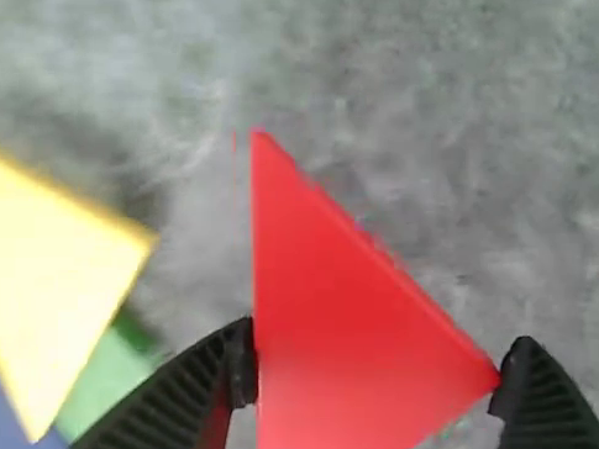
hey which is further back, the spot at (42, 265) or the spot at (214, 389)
spot at (42, 265)

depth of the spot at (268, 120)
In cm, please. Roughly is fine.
14

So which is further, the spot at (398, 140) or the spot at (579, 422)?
spot at (398, 140)

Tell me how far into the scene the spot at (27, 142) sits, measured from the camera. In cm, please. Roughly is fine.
14

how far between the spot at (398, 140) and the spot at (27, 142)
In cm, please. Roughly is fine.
9

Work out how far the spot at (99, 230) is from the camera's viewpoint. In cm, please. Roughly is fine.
13

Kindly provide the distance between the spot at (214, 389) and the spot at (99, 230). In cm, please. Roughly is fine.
5

